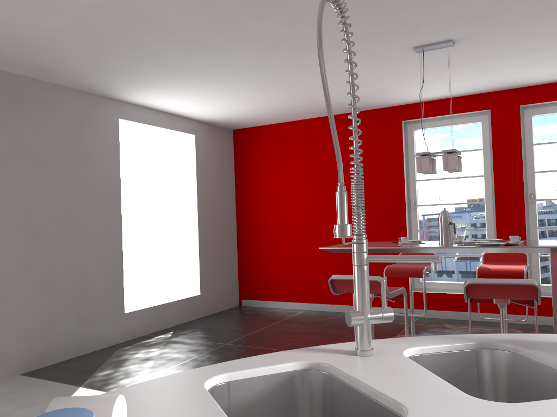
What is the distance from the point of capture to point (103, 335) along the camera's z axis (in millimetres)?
4904

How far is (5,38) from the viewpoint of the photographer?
342 cm

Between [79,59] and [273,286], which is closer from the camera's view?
[79,59]

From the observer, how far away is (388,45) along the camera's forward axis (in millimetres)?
3860

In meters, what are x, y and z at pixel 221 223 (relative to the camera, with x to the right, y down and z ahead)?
(-0.80, 0.22, 6.79)

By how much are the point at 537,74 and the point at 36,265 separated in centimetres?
513

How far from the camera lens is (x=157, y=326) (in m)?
5.59

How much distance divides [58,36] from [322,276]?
168 inches

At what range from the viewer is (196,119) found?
632 centimetres

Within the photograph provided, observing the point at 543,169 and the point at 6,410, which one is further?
the point at 543,169

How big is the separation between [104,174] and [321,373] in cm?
433

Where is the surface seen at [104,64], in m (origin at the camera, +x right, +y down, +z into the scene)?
(-1.46, -1.21, 4.05)

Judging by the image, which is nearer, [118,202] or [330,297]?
[118,202]

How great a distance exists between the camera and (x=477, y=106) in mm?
5524

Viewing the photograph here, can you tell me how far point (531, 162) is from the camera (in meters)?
5.36

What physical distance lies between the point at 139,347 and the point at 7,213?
1818mm

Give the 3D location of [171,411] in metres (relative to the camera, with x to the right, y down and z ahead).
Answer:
(-0.21, 0.39, 0.92)

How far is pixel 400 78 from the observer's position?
479cm

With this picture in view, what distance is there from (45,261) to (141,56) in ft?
6.72

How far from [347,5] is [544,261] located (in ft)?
12.5

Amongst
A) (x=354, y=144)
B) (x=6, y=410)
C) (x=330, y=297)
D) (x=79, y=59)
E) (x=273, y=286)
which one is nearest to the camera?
(x=354, y=144)

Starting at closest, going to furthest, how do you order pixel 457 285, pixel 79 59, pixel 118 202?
pixel 79 59
pixel 118 202
pixel 457 285

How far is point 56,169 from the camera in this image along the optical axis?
4.51m
